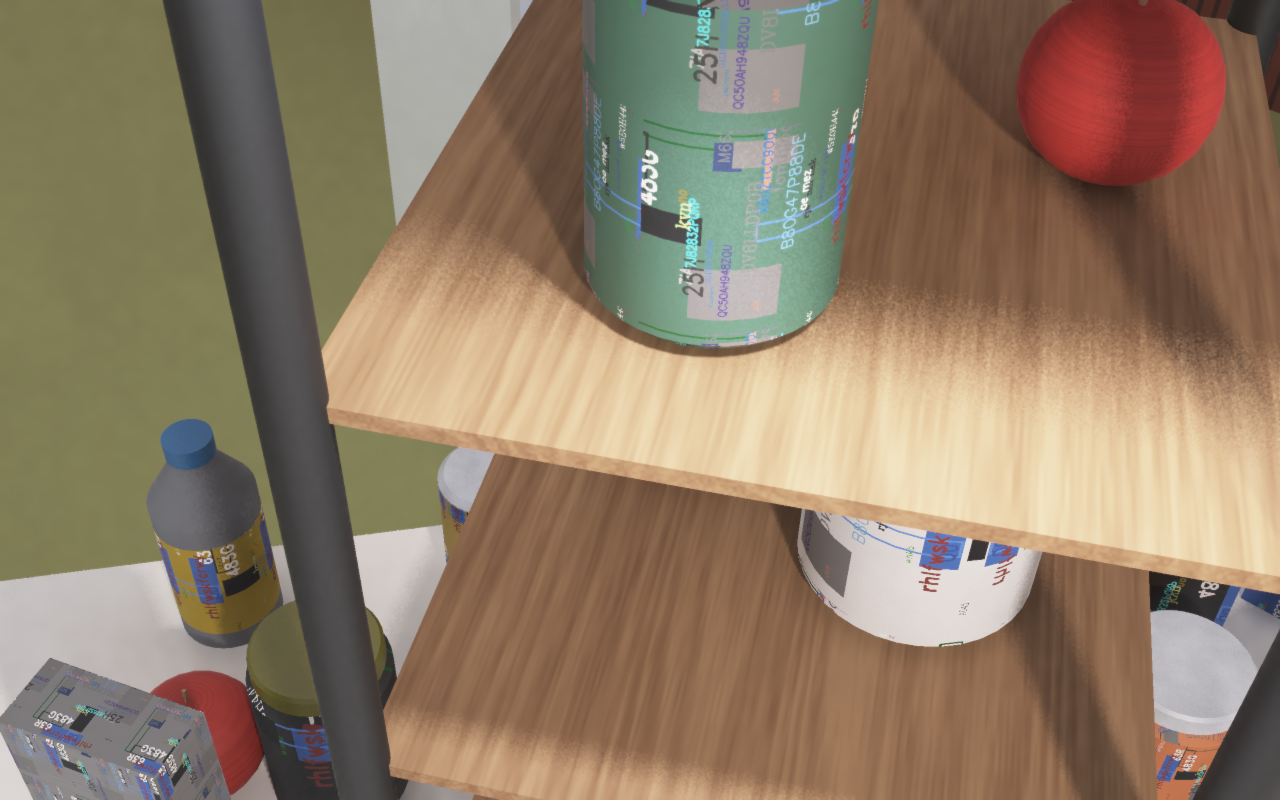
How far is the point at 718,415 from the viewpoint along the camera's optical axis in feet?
1.23

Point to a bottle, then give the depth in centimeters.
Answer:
[212, 538], 86.8 centimeters

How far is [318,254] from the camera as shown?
2748mm

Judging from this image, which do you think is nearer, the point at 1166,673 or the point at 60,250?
the point at 1166,673

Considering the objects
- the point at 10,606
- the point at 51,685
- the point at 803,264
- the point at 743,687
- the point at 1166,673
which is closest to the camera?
the point at 803,264

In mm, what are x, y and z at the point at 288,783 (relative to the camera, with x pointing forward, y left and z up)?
(808, 197, -215)

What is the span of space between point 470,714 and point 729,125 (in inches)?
9.90

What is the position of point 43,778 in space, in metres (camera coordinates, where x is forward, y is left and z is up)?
(0.708, 0.292, -0.186)

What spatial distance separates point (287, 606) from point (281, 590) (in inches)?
7.11

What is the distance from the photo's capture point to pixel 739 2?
319 millimetres

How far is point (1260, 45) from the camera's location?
1.747 ft

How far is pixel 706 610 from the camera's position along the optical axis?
21.19 inches

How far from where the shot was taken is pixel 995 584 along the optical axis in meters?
0.50

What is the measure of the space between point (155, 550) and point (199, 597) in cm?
137.9

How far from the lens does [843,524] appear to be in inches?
19.77

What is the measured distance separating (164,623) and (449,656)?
498 millimetres

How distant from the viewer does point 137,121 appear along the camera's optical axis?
3076 millimetres

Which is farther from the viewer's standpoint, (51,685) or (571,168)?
(51,685)
